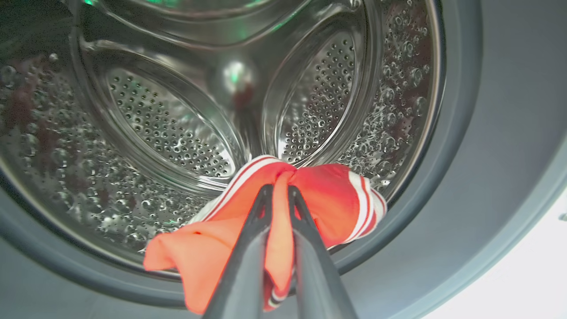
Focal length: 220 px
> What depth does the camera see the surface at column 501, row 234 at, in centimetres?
10.1
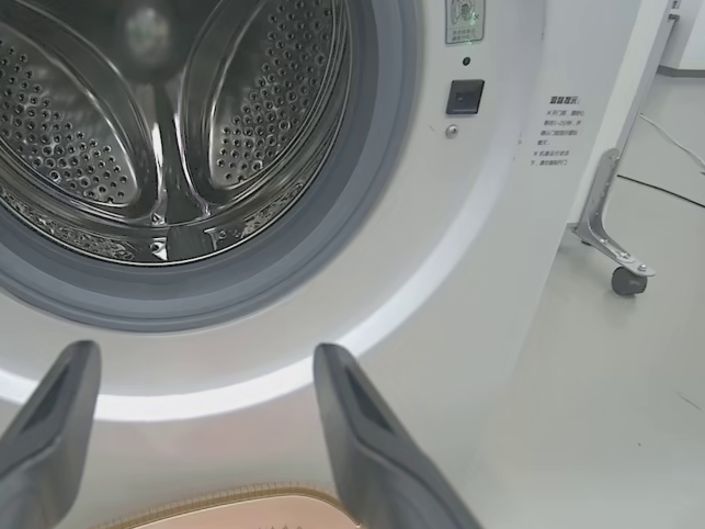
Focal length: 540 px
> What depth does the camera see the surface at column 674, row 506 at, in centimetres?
71.2
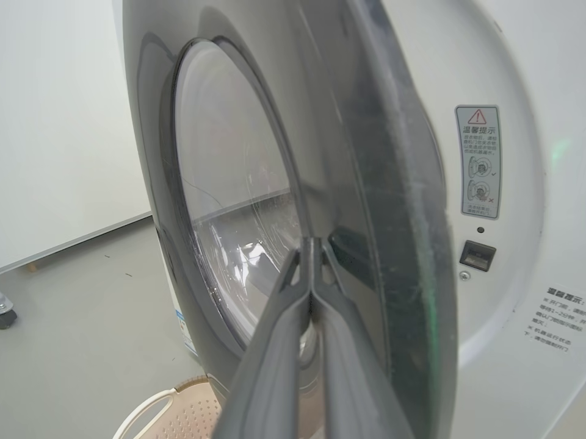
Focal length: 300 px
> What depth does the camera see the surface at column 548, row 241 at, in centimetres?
17.4
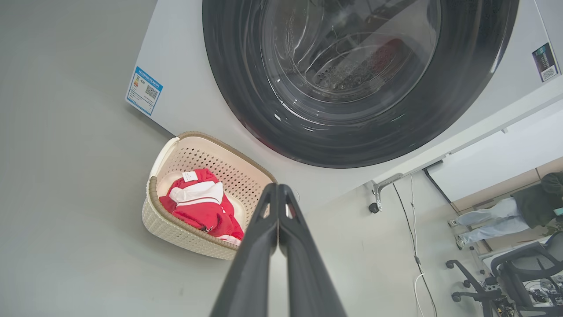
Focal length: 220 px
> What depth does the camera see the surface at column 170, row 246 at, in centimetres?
44.6
